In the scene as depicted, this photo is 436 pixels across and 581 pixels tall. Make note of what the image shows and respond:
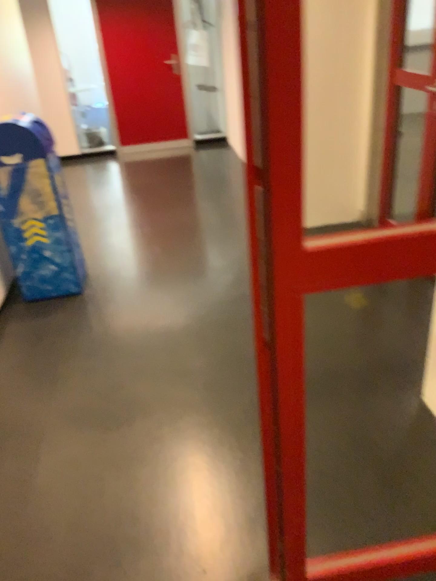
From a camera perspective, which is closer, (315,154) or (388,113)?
(388,113)

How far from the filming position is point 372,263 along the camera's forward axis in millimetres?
898

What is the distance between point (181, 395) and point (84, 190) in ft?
11.0

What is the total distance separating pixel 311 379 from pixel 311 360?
0.15 metres

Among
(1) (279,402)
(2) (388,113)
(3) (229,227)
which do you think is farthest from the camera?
(3) (229,227)

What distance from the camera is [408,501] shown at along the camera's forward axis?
1650mm

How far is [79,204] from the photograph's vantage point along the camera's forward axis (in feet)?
15.1

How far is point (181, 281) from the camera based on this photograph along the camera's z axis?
10.4ft

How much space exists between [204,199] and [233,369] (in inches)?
104

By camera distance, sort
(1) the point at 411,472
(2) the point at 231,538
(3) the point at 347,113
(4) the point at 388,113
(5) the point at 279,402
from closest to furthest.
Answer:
1. (5) the point at 279,402
2. (2) the point at 231,538
3. (1) the point at 411,472
4. (4) the point at 388,113
5. (3) the point at 347,113

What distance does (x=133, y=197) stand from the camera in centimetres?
479

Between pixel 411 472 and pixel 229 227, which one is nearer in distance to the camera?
pixel 411 472

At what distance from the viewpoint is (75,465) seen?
1905 mm

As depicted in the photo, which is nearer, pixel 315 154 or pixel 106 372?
pixel 106 372

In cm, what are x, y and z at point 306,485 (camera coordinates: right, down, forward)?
(32, 72, 175)

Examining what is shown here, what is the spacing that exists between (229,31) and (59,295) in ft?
8.53

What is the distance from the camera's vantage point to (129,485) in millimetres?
1792

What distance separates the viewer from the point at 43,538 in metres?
1.64

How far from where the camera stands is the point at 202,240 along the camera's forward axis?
147 inches

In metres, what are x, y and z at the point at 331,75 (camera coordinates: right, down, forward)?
(0.78, -1.42, 3.33)

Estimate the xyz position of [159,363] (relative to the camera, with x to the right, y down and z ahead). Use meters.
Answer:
(-0.29, 0.39, 2.44)

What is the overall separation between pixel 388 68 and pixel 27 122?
7.13ft

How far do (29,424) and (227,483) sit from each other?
937mm
